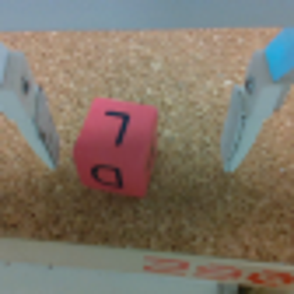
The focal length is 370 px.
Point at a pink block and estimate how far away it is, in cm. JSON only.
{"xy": [113, 152], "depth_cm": 17.7}
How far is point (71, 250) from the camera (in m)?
0.194
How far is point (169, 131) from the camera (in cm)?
23.0
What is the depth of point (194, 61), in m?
0.267
